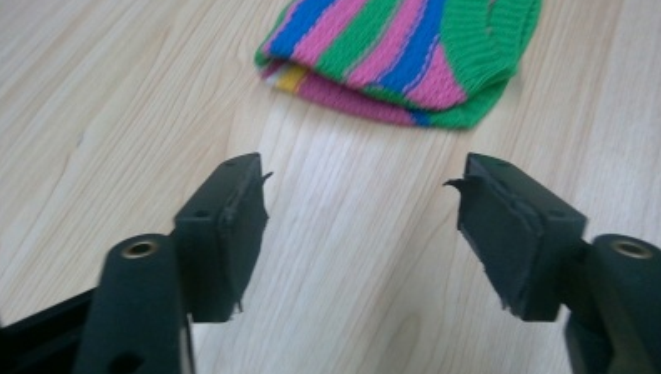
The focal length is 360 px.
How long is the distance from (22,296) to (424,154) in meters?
0.220

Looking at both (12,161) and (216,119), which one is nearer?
(216,119)

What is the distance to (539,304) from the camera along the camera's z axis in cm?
7.8

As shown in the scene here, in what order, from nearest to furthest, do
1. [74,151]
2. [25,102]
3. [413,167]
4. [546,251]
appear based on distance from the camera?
[546,251] → [413,167] → [74,151] → [25,102]

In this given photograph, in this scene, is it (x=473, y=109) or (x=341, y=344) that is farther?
(x=473, y=109)

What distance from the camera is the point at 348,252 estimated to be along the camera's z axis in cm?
16.2

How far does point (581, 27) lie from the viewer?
0.605 feet

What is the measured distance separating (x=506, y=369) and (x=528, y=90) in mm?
127

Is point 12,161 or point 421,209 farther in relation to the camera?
point 12,161

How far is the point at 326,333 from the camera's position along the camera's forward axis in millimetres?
149

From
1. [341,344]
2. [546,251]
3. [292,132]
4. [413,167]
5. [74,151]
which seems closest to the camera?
[546,251]

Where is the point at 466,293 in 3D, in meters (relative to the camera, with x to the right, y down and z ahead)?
(0.054, 0.042, 0.144)

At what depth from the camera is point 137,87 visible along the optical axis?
244mm

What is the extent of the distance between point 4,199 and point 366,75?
0.767ft

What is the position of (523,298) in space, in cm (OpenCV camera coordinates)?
(4.2, 2.4, 7.8)

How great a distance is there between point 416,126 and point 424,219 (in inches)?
1.94

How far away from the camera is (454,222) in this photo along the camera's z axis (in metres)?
0.156

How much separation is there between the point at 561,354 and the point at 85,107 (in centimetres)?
29.9

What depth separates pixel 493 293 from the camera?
14.1cm

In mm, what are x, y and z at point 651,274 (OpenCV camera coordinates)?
(57, 15, 62)

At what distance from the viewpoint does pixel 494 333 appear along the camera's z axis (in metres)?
0.136

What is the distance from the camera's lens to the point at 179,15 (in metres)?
0.269

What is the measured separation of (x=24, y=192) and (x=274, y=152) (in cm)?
16.3
